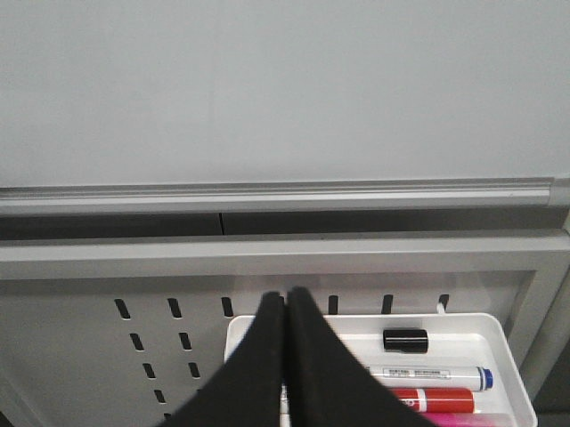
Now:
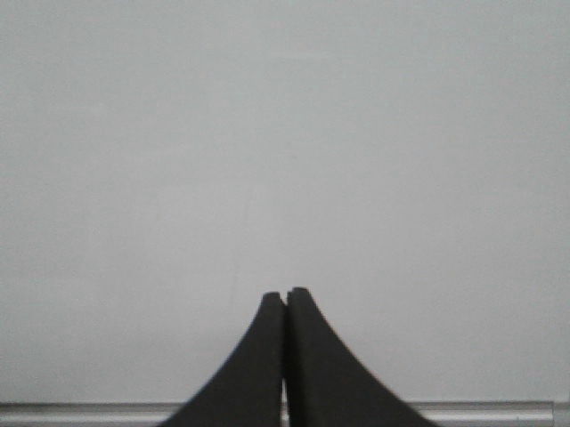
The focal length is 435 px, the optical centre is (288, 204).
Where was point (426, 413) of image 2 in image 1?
[416, 206]
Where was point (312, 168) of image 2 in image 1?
out of view
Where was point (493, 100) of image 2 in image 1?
out of view
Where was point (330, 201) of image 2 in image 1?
out of view
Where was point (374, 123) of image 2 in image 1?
out of view
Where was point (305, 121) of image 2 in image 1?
out of view
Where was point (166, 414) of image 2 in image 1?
[149, 206]
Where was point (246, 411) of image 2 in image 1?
on the gripper
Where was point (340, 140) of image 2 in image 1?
out of view
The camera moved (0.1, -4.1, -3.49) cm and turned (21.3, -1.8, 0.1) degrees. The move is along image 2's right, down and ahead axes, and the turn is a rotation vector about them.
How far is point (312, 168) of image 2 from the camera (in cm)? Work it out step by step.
Same point in image 1: out of view, so can't triangulate
Estimated depth ≈ 28.7 cm
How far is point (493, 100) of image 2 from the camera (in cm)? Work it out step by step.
Same point in image 1: out of view, so can't triangulate
Estimated depth ≈ 28.1 cm
